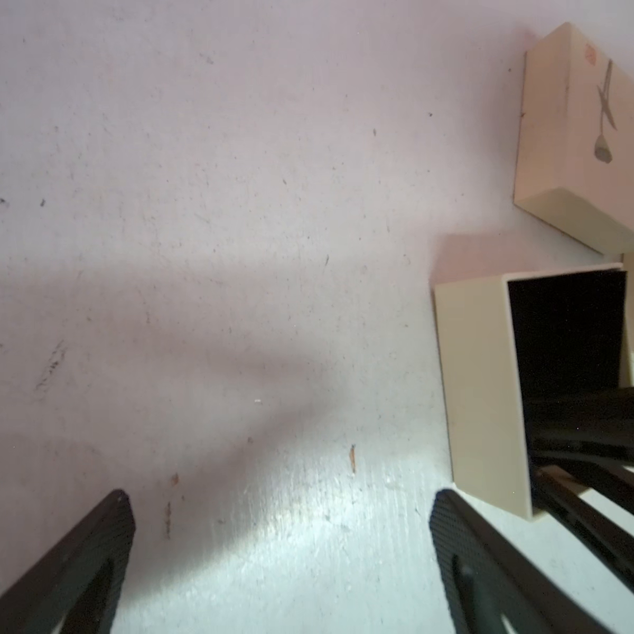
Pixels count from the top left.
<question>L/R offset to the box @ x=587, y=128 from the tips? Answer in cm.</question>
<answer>15.7 right</answer>
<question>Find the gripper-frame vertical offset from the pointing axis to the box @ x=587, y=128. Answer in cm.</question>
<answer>8.5 up</answer>
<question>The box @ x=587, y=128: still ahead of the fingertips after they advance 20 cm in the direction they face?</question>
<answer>no</answer>
